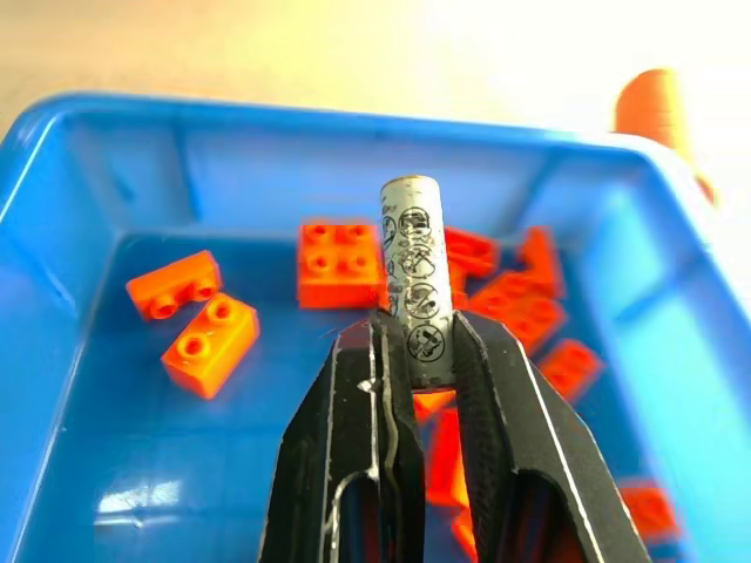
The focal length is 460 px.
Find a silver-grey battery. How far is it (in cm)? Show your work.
Pixel: (415, 260)
Edge pixels: (388, 285), (449, 279)
Apparent size = sqrt((449 - 388)**2 + (285 - 279)**2) = 61 px
Real size ~ 1.3 cm
Distance from the camera = focal length * real size / apparent size = 460 * 1.3 / 61 = 9.8 cm
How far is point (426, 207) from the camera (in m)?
0.108
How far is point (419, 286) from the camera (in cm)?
10.0
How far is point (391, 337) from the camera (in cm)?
8.3
